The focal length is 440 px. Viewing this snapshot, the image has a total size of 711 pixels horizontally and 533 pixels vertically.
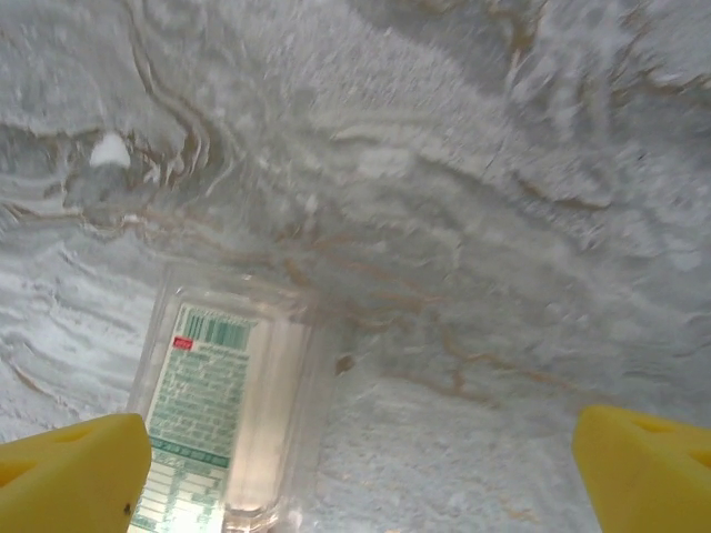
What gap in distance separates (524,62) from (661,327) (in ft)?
0.41

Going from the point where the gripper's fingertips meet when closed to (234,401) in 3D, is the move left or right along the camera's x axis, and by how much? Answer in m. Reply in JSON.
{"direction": "left", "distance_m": 0.036}

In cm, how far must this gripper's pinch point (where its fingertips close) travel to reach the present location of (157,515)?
7.7

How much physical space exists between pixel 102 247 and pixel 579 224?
21.0cm

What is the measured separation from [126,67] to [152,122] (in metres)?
0.04

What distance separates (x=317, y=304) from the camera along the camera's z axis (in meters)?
0.18

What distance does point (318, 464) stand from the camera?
0.17 metres

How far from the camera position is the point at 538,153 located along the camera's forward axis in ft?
0.60

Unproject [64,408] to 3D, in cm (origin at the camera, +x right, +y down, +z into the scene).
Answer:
(-12.9, 6.2, 19.0)

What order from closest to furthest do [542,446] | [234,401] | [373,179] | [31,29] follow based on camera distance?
1. [234,401]
2. [542,446]
3. [373,179]
4. [31,29]

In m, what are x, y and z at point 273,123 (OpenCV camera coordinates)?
(-0.038, -0.066, 0.200)

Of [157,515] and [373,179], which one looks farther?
[373,179]

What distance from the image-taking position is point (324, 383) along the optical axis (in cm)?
17.7

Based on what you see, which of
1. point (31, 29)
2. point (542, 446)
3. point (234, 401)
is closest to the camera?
point (234, 401)

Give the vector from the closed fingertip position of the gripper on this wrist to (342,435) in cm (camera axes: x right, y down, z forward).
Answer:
(-0.7, 3.2, 7.9)

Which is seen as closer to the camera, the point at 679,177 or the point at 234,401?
the point at 234,401

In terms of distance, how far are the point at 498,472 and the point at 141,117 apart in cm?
22.3

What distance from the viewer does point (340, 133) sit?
0.20 meters

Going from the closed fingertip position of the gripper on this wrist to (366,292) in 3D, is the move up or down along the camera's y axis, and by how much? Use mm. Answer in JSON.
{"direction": "up", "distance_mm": 25}

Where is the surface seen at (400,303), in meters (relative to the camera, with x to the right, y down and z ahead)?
(0.018, 0.015, 0.179)

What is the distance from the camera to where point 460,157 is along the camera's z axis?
0.19 metres

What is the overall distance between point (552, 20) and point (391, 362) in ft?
0.55

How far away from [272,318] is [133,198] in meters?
0.09

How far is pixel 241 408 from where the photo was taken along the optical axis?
123mm

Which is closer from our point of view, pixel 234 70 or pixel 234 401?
pixel 234 401

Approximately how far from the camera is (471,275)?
178 mm

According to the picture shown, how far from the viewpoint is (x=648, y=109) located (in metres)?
0.18
